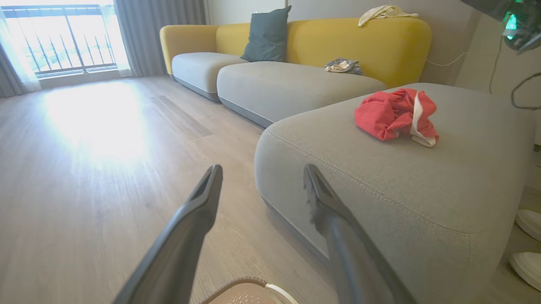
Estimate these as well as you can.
Q1. Where along the depth axis is the surface at 286,66, counting from the camera? In metres, please.
A1. 1.4

Q2. Depth to the surface at 85,32, please. In metres, please.
A2. 2.5

Q3. Pick the nearer of the surface at 113,60 and the surface at 248,23.
A3. surface at 248,23

Q4. Depth reading at the surface at 182,73? In metres, please.
A4. 2.2

Q5. Please compare the surface at 277,63 and the surface at 192,90 and say which is nearer to the camera.
A5. surface at 277,63

Q6. Measure the surface at 277,63 to the surface at 286,66, straight line. In metres, please.
A6. 0.2

